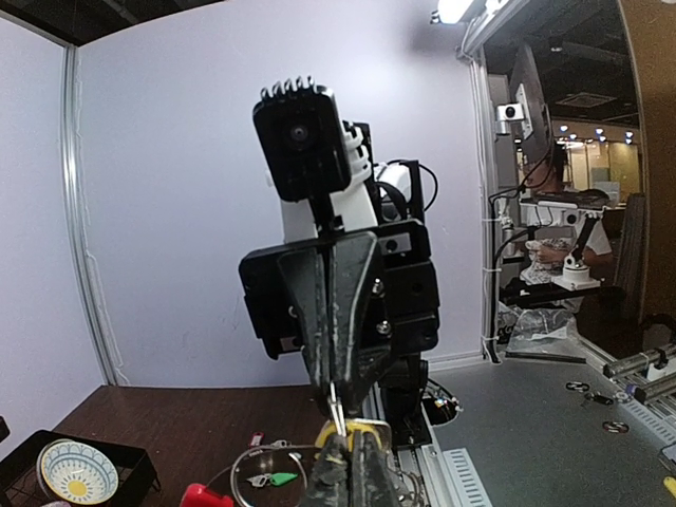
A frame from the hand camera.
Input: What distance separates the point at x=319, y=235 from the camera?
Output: Approx. 18.9 centimeters
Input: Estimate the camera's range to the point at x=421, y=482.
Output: Approx. 43.8 centimeters
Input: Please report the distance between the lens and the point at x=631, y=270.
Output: Approx. 231.1 centimeters
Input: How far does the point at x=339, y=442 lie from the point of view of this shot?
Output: Approx. 8.3 centimeters
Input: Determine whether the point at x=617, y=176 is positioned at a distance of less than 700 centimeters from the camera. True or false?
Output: True
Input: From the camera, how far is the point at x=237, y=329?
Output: Approx. 80.7 centimeters
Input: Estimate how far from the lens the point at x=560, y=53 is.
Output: Approx. 307.4 centimeters
